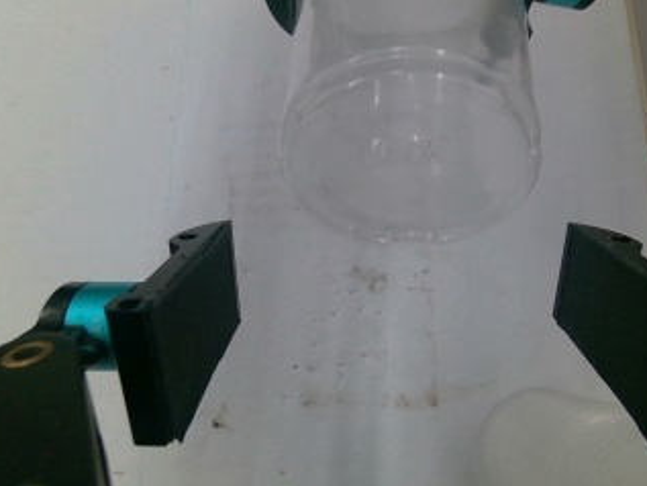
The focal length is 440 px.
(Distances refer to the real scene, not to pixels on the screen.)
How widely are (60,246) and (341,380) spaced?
0.188 metres

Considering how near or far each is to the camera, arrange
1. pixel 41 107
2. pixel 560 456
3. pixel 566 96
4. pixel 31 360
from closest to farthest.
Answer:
pixel 31 360, pixel 560 456, pixel 566 96, pixel 41 107

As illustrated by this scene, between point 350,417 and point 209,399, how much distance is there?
0.079 m

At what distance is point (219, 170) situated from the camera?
283 mm

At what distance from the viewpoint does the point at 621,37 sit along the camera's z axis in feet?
0.929

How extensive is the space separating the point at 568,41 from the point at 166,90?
0.271m

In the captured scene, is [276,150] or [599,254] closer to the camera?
[599,254]

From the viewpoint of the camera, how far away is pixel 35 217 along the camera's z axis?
0.935ft

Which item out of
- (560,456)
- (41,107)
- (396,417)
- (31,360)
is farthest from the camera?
(41,107)

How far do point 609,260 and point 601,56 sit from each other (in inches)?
10.48

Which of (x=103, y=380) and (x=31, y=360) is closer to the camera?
(x=31, y=360)

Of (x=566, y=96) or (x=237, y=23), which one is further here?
(x=237, y=23)

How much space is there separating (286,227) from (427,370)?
0.382 ft

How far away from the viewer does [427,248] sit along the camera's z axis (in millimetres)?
260

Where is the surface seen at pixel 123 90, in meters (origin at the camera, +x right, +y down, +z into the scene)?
(-0.131, -0.100, 0.302)

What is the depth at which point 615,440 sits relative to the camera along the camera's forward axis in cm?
13.8

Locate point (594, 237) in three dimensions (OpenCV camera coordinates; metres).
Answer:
(0.059, -0.001, 0.092)

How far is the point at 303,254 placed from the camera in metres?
0.265

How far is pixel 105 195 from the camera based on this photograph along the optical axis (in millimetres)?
285

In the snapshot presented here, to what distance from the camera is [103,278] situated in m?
0.272

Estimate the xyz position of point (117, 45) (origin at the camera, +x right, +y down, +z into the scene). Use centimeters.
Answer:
(-13.9, -13.4, 31.0)

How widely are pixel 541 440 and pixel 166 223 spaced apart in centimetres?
23.0

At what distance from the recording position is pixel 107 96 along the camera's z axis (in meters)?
0.302
